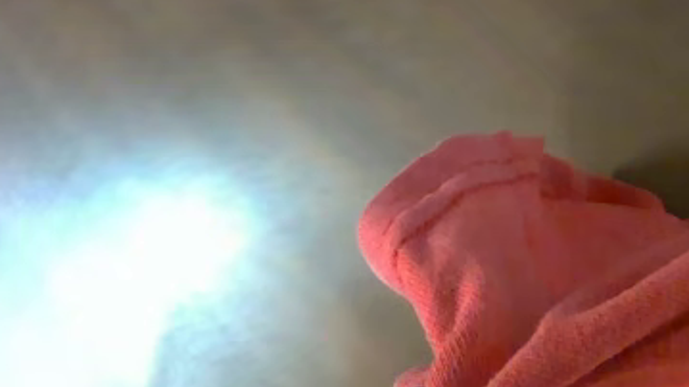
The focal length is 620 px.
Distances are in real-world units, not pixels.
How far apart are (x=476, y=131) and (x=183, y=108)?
0.156 meters

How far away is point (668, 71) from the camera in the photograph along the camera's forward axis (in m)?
0.211

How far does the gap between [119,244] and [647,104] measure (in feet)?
0.880

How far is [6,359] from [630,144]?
14.18 inches

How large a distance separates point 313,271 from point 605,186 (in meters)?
0.134

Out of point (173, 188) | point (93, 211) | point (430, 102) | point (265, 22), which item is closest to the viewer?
point (430, 102)

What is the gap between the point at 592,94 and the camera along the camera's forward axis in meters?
0.225

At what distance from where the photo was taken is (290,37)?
298 millimetres

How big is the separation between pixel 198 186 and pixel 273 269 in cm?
6.0

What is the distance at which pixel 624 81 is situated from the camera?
219mm

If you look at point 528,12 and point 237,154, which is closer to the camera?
point 528,12

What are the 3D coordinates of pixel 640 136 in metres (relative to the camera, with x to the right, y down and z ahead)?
(0.108, -0.021, 0.215)

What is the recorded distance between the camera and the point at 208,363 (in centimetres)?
31.3

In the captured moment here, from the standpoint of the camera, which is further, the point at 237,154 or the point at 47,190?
the point at 47,190

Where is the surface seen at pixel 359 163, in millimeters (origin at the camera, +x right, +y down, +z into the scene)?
(8, -13, 275)

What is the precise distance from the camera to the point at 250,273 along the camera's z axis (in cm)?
30.2

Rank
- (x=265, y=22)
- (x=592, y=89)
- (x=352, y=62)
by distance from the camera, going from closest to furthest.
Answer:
(x=592, y=89) < (x=352, y=62) < (x=265, y=22)

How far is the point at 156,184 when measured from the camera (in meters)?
0.336

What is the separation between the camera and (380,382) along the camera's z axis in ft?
0.868

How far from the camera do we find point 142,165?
1.119ft

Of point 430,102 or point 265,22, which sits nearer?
point 430,102

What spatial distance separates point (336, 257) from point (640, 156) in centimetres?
13.4

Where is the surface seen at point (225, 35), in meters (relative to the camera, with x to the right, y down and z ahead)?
(-0.056, -0.077, 0.317)
